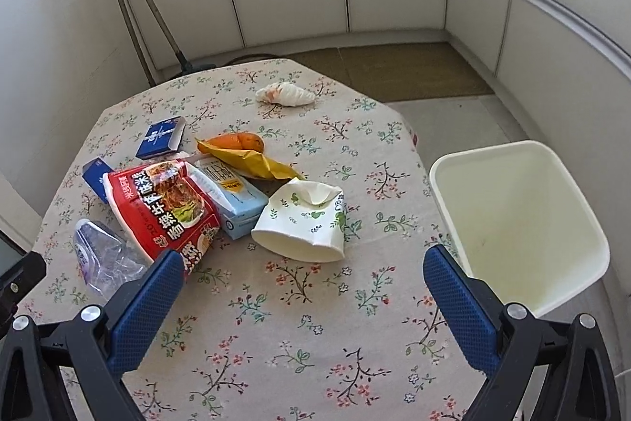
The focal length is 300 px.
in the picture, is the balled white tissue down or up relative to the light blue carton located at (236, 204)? Up.
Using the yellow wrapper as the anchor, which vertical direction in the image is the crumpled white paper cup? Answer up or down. Down.
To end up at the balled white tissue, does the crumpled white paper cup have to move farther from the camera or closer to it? Farther.
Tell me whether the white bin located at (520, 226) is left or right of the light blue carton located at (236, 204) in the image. Right.
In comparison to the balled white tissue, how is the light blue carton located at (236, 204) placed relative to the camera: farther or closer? Closer.
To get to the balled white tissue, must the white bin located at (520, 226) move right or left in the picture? Left.
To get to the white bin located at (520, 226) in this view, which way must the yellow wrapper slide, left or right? Right.
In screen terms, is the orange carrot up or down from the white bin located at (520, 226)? Up.
